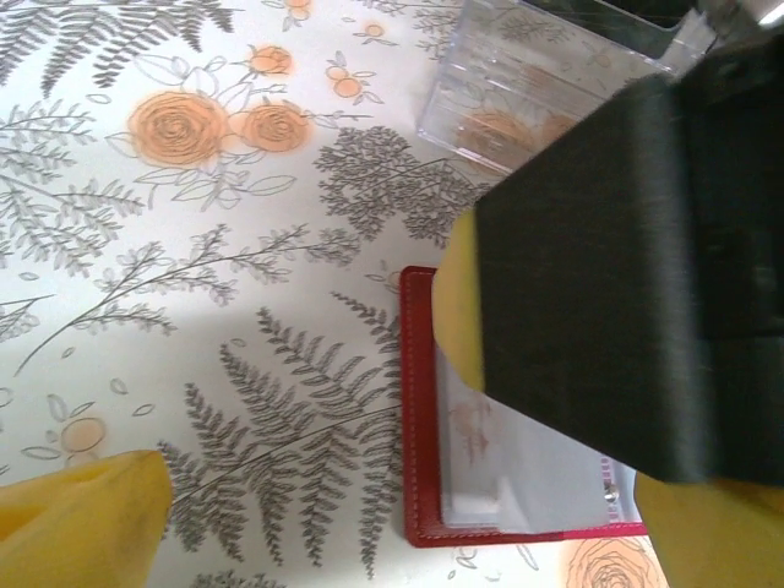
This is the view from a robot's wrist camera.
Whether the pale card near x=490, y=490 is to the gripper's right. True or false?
true
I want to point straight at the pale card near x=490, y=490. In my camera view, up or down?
down
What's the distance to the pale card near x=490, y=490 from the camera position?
around 168 millimetres
